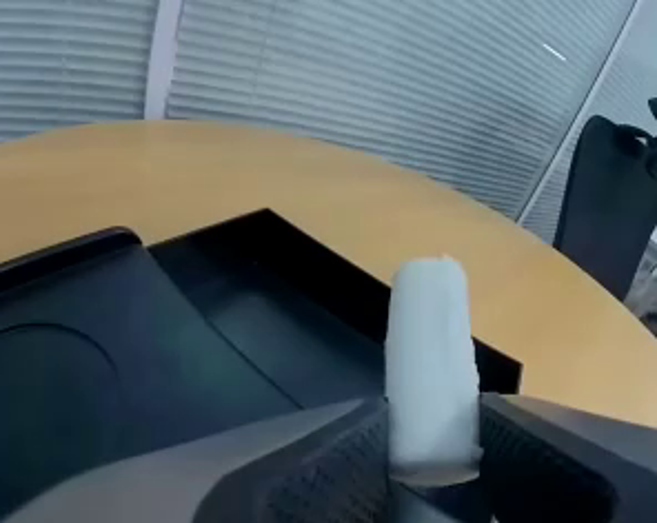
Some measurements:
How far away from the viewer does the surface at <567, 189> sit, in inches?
Estimated at 21.0 inches.
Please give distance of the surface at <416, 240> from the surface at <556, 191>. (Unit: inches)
Somewhere around 35.8 inches.
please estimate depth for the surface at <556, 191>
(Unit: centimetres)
I'd say 97.8 centimetres.
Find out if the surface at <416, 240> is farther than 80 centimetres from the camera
no
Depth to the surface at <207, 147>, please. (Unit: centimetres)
Maybe 48.5 centimetres.
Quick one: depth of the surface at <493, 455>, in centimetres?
8.2 centimetres, roughly.
